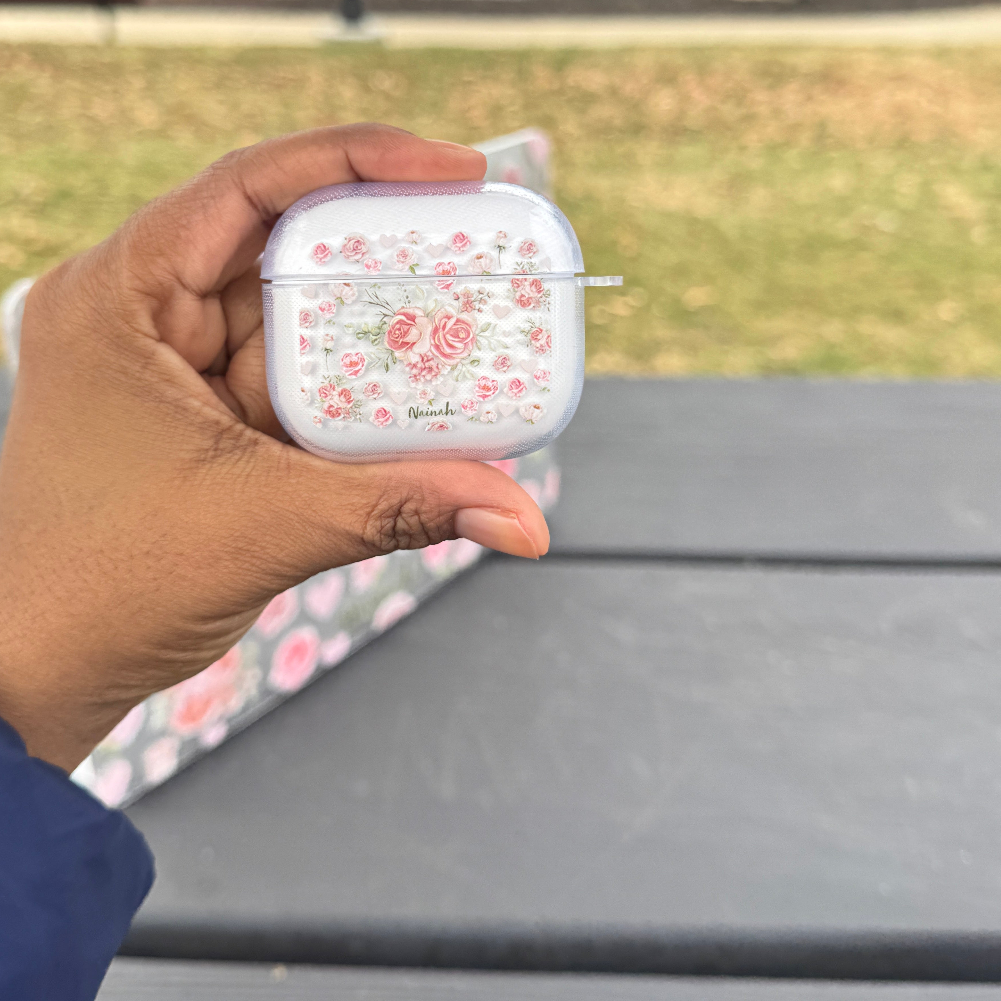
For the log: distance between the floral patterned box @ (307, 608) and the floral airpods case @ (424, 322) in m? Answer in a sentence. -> Between the floral patterned box @ (307, 608) and the floral airpods case @ (424, 322), the distance is 0.111 m.
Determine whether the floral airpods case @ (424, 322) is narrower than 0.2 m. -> Yes
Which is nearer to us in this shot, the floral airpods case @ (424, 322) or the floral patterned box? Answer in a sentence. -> Of the floral airpods case @ (424, 322) and the floral patterned box, the camera is closer to the floral airpods case.
